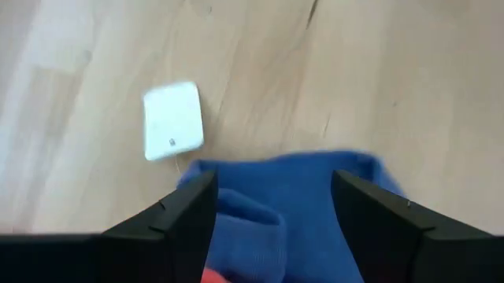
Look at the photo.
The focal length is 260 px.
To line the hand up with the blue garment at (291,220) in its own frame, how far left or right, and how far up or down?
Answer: Right: 0.5 inches / down: 1.7 inches.
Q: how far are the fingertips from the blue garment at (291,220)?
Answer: 2.2 inches.
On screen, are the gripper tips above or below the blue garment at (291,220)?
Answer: Above.
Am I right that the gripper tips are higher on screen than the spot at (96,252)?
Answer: Yes.
